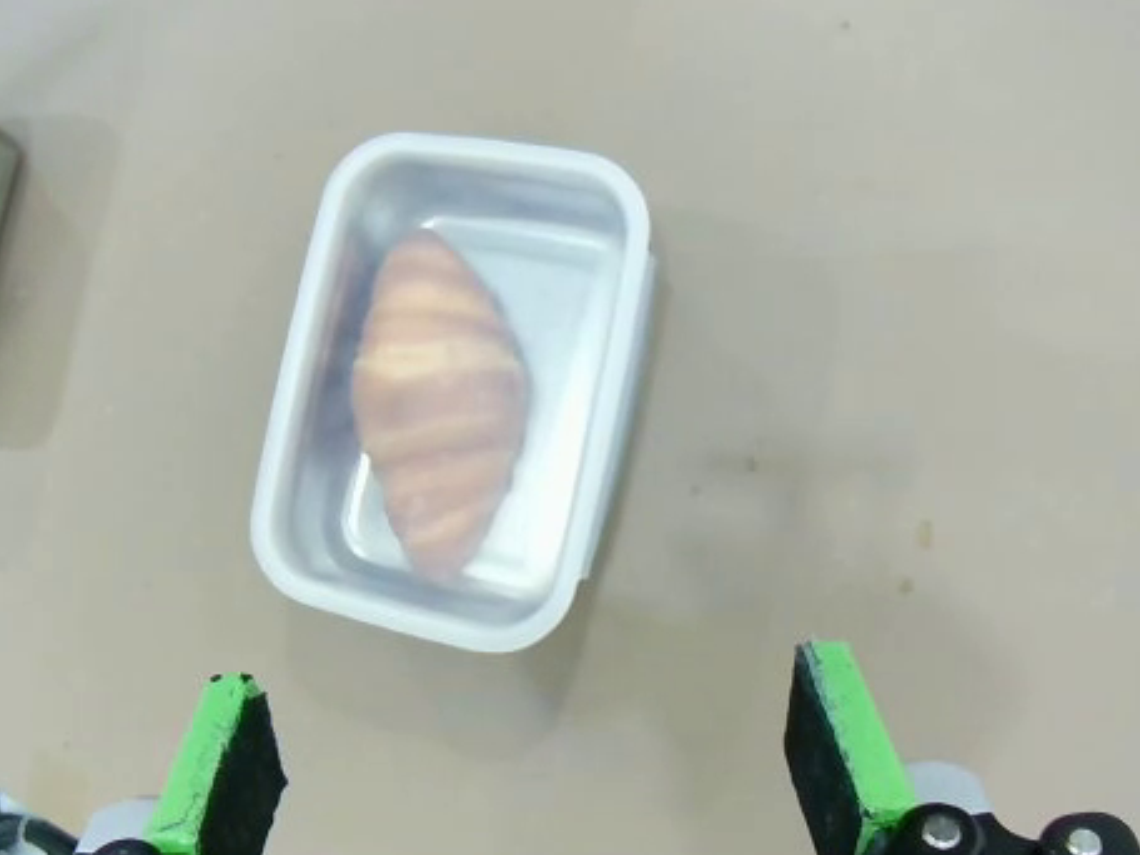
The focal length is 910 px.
Query: Teleop here, how wide is the container at (x=549, y=224) so I can set the jaws in mm?
Result: 142mm
Query: Teleop here, how wide is the bread at (x=439, y=374) so I can set the jaws in mm?
Result: 73mm
Query: Compare the real-world size of the container at (x=549, y=224) and the bread at (x=439, y=374). Which is larger?
Result: the container
Query: What is the Euclidean distance between the bread at (x=439, y=374) and the container at (x=549, y=224) in mm?
Result: 86mm
